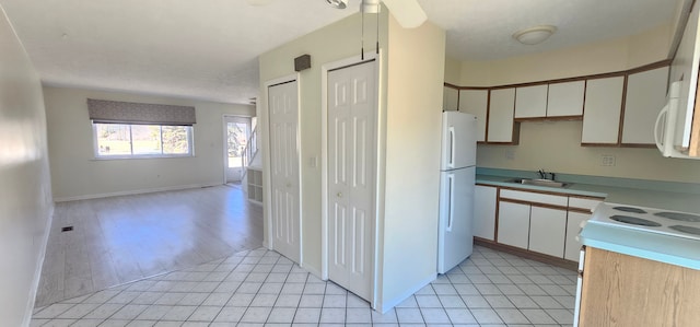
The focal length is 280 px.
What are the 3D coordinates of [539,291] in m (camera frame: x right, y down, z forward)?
(1.67, 1.13, 2.51)

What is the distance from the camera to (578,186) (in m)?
2.99

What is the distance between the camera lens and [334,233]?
2598 mm

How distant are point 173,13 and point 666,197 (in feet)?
14.0

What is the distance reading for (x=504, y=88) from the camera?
3.43m

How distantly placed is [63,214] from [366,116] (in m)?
5.73

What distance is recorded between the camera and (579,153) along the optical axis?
10.4 ft

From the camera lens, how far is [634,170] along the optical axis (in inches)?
112

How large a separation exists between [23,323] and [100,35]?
243 centimetres

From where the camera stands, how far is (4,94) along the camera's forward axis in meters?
2.04

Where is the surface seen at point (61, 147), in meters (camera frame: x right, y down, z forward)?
(-5.74, -0.33, 5.67)

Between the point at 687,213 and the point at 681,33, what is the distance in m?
1.21

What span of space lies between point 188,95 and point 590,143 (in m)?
7.25

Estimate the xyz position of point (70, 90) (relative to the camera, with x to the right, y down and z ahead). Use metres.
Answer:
(-5.58, -1.46, 5.68)

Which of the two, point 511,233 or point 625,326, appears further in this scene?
point 511,233

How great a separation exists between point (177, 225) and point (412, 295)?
365cm

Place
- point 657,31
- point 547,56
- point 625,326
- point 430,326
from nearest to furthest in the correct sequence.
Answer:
1. point 625,326
2. point 430,326
3. point 657,31
4. point 547,56

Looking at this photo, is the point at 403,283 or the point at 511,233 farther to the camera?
the point at 511,233

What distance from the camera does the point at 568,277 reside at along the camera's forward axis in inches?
108

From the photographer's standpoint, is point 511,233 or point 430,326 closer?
point 430,326

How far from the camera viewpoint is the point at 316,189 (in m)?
2.73

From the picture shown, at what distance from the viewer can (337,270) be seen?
8.56 ft

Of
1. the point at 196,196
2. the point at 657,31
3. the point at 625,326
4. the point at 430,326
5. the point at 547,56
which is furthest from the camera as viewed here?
the point at 196,196
